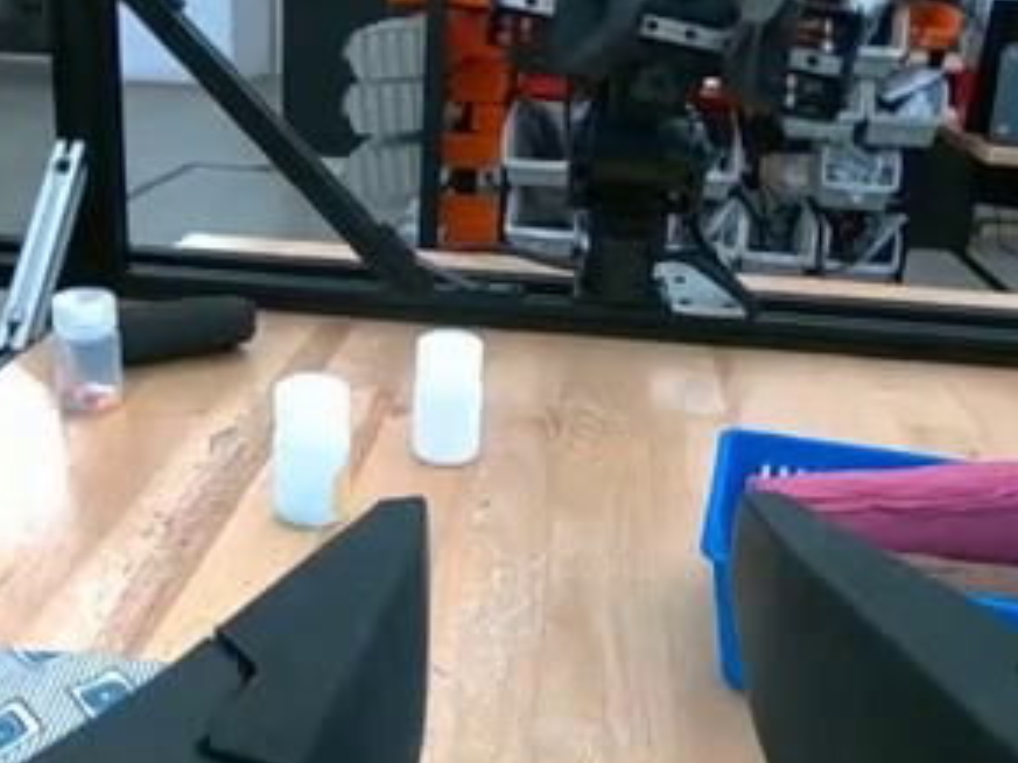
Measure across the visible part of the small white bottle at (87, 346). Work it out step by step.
Physical size ~ 6.6 cm
Edge pixels: (87, 288), (87, 411)
Size in the image = 411 - 288 = 123 px
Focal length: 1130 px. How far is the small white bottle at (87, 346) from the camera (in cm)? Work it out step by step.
Depth = focal length * physical size / size in the image = 1130 * 6.6 / 123 = 60.6 cm
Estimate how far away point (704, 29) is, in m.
0.562
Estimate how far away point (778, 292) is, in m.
0.815
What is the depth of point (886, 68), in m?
2.184
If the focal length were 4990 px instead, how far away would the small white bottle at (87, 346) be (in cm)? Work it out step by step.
Depth = focal length * physical size / size in the image = 4990 * 6.6 / 123 = 267.8 cm
